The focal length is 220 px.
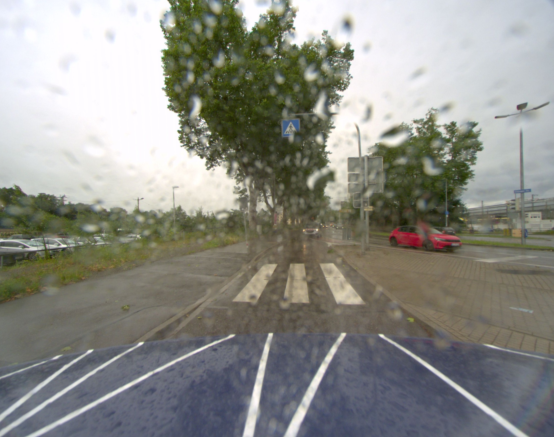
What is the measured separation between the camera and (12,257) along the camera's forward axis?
11.9 m

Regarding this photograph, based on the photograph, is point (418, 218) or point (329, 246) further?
point (418, 218)

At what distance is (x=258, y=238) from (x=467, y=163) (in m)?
37.0

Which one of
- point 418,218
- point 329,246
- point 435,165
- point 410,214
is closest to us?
point 329,246

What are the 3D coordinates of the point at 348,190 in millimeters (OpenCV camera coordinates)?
(3500, -1365, 10891)

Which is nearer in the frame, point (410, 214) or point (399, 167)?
point (399, 167)

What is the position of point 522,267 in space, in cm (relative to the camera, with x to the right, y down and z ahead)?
(755, 151, 684)

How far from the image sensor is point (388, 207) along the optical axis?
58540mm

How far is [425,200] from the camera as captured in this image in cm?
3933

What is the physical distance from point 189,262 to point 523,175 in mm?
20942

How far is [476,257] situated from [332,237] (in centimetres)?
1413

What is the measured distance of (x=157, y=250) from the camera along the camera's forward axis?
12071mm

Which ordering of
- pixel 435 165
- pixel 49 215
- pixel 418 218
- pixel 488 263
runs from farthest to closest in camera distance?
pixel 435 165
pixel 418 218
pixel 49 215
pixel 488 263

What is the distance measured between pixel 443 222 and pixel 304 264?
43115mm

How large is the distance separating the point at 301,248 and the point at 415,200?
153 feet

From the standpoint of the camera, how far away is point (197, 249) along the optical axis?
12.8 meters

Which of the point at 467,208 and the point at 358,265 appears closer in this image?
the point at 358,265

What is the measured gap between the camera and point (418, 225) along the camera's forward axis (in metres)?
42.7

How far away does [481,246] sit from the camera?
15859 mm

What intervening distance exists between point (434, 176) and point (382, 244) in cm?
2874

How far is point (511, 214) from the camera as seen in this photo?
28.2 meters

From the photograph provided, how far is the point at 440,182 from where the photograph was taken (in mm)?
35567

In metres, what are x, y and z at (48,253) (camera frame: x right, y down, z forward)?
(-14.68, 2.22, 13.31)
